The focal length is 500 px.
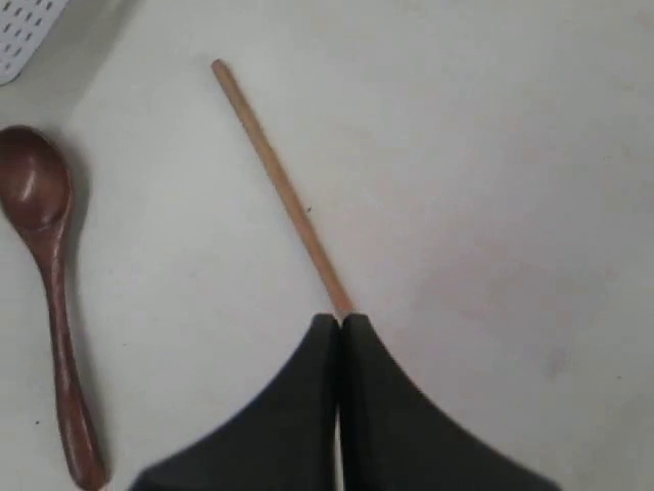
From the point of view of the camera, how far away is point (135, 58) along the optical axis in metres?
0.244

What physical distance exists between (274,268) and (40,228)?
10.9 cm

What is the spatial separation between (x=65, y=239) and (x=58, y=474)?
120mm

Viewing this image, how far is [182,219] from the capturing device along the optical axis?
9.76 inches

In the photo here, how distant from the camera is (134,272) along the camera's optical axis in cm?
25.0

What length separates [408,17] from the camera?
23.9cm

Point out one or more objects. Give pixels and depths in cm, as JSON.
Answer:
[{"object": "spoon", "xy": [51, 308], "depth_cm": 24.4}]

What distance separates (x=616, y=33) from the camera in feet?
0.779

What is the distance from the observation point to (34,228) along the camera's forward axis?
0.771ft

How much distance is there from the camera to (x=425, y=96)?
0.793 ft

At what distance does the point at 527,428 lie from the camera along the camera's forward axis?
25.0 centimetres

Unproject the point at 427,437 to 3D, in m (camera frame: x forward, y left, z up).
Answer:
(0.068, -0.014, -0.029)

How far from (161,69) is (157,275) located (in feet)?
0.329

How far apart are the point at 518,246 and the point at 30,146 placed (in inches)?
9.15

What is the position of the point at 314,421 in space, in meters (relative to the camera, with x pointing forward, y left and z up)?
(0.072, 0.002, -0.028)
